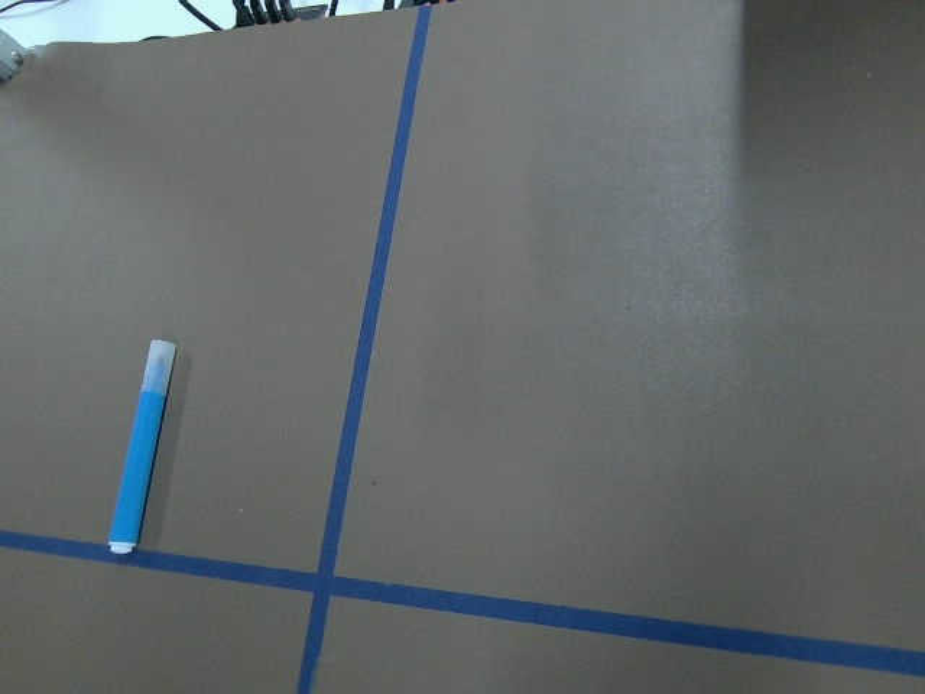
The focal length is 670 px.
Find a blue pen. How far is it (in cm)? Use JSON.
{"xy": [142, 447], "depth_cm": 41.6}
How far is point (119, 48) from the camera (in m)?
0.560
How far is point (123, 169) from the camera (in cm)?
51.4
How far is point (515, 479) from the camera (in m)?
0.361
